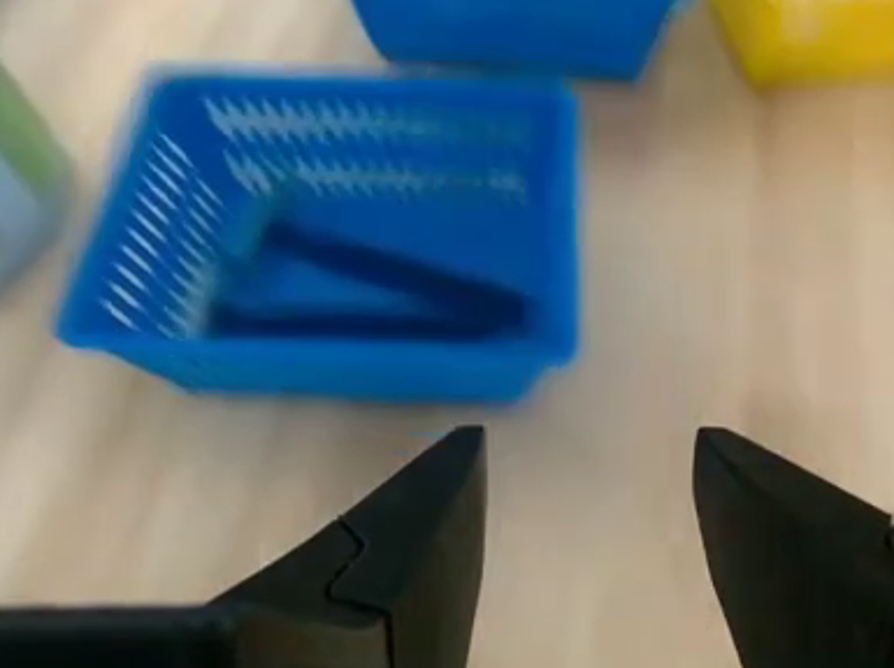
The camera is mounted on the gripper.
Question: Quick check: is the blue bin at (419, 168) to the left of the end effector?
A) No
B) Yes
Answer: B)

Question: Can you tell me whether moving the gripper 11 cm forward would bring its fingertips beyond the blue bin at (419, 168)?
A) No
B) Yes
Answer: A)

